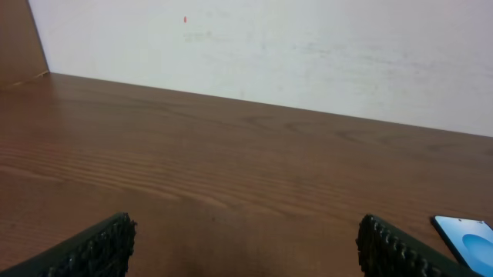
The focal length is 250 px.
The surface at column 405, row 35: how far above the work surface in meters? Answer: 0.197m
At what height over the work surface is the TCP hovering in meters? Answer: 0.165m
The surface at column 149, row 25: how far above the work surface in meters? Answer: 0.143m
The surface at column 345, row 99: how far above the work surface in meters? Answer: 0.042m
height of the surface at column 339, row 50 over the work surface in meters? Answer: 0.148m
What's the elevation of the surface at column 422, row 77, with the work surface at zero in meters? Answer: 0.117m
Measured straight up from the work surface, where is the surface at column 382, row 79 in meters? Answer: 0.099m
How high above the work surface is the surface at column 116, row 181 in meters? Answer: 0.000m
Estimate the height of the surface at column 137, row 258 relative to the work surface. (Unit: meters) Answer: 0.000m
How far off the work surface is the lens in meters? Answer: 0.243m
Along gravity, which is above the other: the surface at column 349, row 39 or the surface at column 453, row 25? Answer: the surface at column 453, row 25
